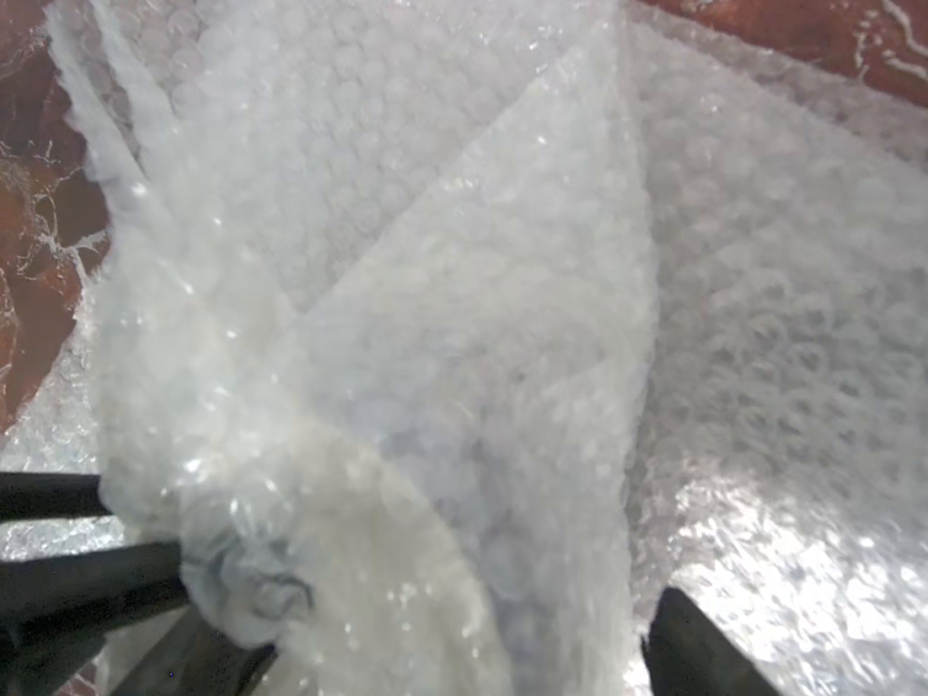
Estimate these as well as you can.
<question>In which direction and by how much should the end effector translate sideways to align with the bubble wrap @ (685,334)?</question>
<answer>6.8 cm right to line up with the bubble wrap @ (685,334).</answer>
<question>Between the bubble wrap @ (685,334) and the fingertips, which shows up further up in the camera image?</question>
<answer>The bubble wrap @ (685,334) is further up in the camera image.</answer>
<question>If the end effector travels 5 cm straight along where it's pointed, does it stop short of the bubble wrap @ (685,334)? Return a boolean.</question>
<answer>True</answer>
